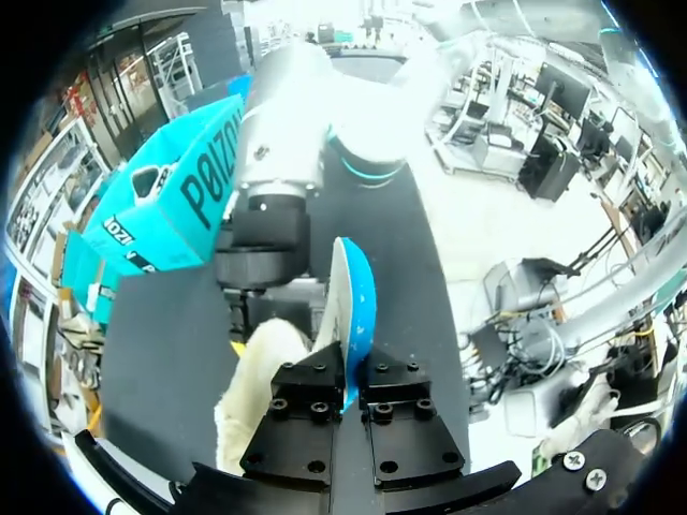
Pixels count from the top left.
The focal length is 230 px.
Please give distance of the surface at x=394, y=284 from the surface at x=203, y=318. roughly 0.285 m
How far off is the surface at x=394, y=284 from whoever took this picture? roughly 0.309 m
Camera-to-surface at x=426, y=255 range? roughly 0.334 m
